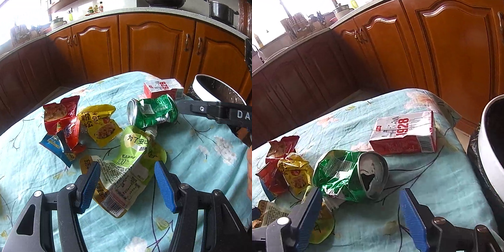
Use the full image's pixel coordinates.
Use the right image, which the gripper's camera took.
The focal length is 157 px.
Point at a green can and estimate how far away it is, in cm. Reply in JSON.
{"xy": [349, 176], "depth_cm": 16.2}
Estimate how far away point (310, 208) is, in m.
0.093
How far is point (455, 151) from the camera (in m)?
0.161
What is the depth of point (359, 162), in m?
0.152
